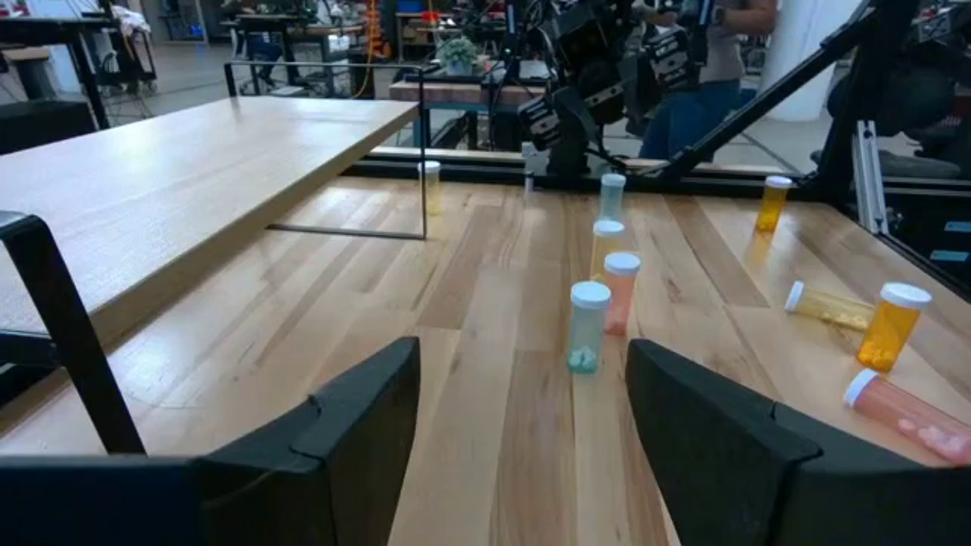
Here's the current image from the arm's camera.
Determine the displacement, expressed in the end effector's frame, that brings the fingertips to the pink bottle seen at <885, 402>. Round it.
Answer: 24cm right; 13cm down; 17cm forward
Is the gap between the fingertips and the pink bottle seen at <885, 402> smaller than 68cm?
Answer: Yes
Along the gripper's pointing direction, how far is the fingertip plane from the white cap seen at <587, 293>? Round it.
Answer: 21cm
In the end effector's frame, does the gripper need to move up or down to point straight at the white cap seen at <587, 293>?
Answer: Down
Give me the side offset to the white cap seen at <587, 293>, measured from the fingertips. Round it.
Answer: 6cm right
